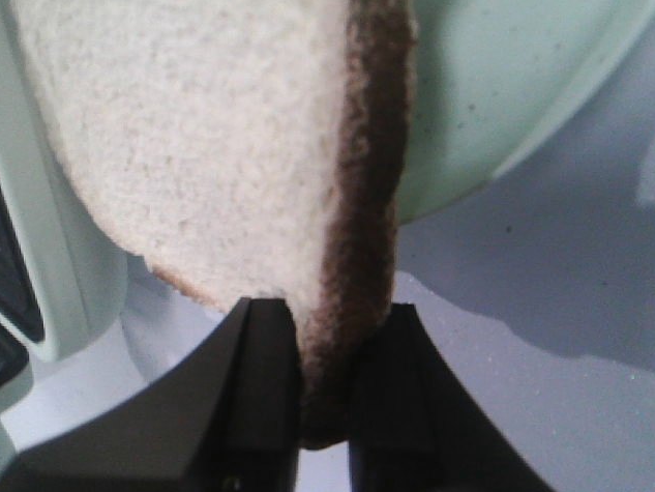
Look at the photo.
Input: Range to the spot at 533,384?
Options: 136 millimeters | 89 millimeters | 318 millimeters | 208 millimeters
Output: 136 millimeters
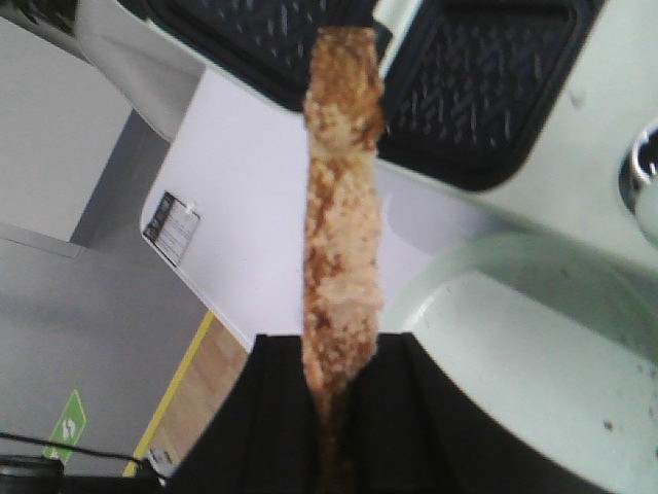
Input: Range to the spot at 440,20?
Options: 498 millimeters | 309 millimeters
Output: 309 millimeters
